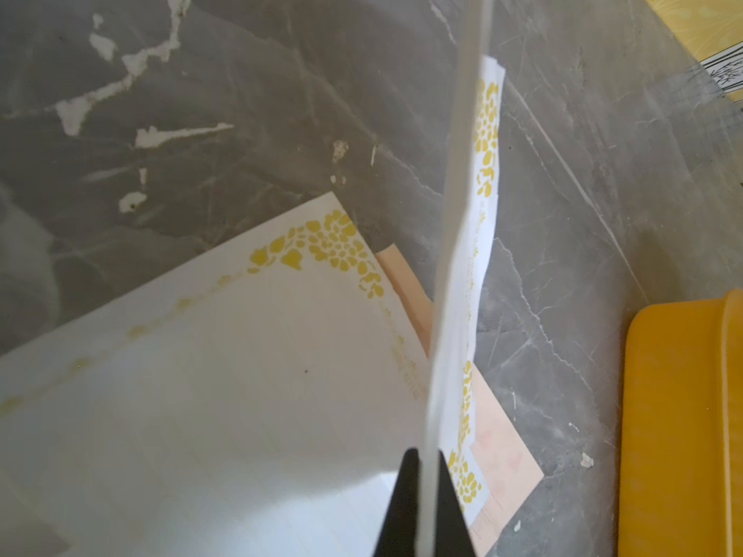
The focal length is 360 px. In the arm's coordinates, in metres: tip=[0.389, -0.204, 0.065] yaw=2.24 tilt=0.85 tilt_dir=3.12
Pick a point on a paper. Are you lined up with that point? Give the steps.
Paper: pixel (200, 427)
Spot straight below the gripper: (350, 432)
Gap right in the image: about -0.046 m
Gap up in the image: about 0.007 m
Image right, in the arm's axes = (cos(yaw), sin(yaw)) = (cos(2.24), sin(2.24)) = (-0.620, 0.784)
Image up, in the arm's axes = (-sin(yaw), cos(yaw)) = (-0.784, -0.620)
Move = gap right * image right + gap up * image up = -0.046 * (-0.620, 0.784) + 0.007 * (-0.784, -0.620) = (0.023, -0.040) m
Goal = tip + move = (0.389, -0.204) + (0.023, -0.040) = (0.412, -0.244) m
Distance to move = sqrt(0.023^2 + (-0.040)^2) = 0.046 m
Lined up (within 0.02 m)? 0.046 >= 0.02, so no
